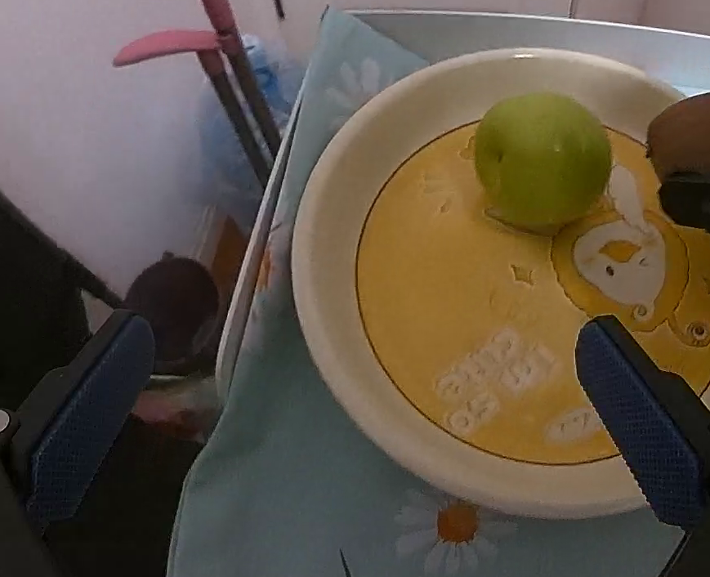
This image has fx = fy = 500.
40 cm: is point (x=408, y=508) farther than that from the camera? (yes/no)
Answer:
No.
I need to know which of the green fruit at (x=541, y=161) and point (x=546, y=512) is farther from the camera.
Answer:
The green fruit at (x=541, y=161).
i need the depth for the plate at (x=339, y=196)
Answer:
19.3 cm.
Next: point (x=696, y=421) or point (x=422, y=362), which is closer to the camera?
Answer:
Point (x=696, y=421).
camera to point (x=639, y=145) distance pls
Answer:
20.7 cm.
